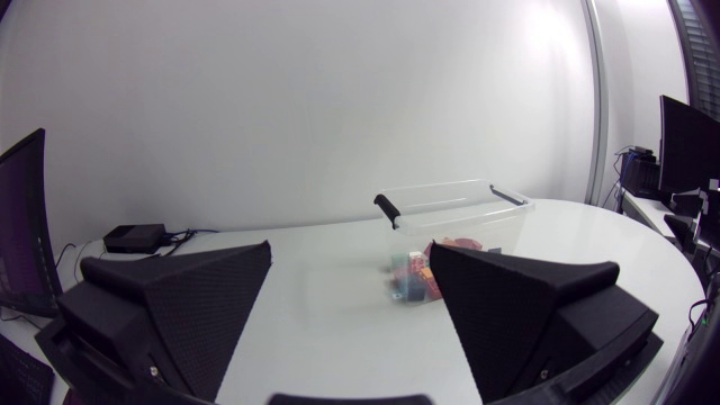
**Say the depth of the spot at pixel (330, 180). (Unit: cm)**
Roughly 77.6 centimeters from the viewpoint.

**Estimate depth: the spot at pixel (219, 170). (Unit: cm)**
Looks like 71.7 centimeters.

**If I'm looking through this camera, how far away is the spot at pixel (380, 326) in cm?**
Maybe 37.7 centimeters.

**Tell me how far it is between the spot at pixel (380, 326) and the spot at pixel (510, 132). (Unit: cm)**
I get 84.0 centimeters.

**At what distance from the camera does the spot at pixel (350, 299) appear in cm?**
It's roughly 45.2 centimeters from the lens.

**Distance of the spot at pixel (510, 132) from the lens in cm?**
Estimated at 82.4 centimeters.

